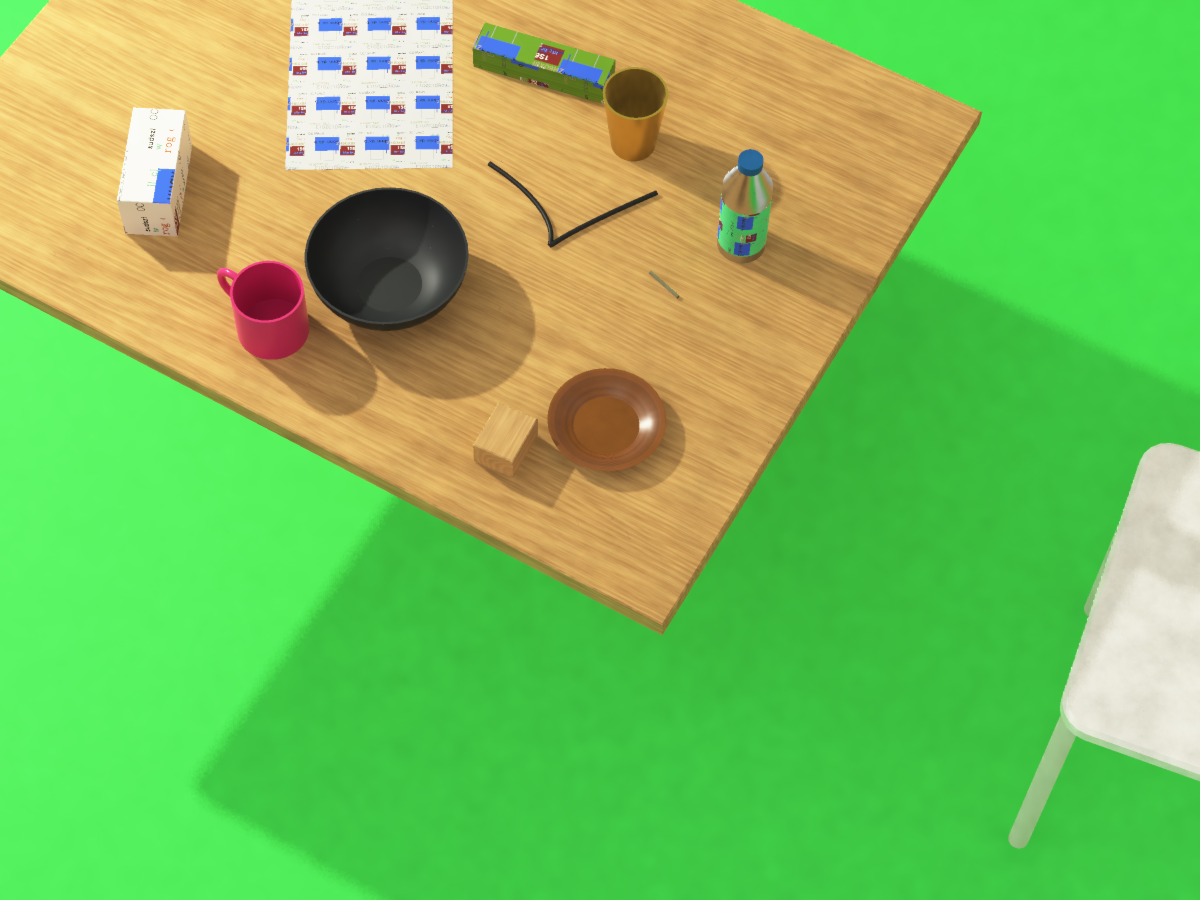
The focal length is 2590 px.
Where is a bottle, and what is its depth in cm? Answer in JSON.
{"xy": [745, 209], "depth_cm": 309.6}
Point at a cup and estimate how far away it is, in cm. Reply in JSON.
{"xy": [634, 111], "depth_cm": 327.2}
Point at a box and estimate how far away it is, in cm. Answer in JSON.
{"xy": [155, 172], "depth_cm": 316.1}
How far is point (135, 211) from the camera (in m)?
3.158
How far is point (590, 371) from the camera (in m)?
3.096
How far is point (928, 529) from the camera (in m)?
3.834
